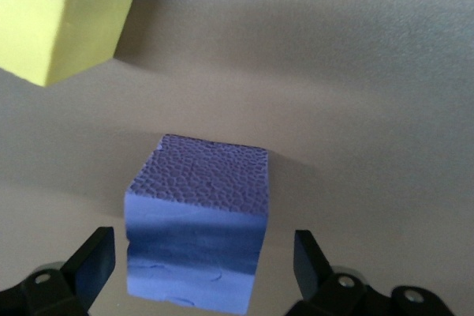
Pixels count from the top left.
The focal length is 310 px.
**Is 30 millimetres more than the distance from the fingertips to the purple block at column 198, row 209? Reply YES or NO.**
NO.

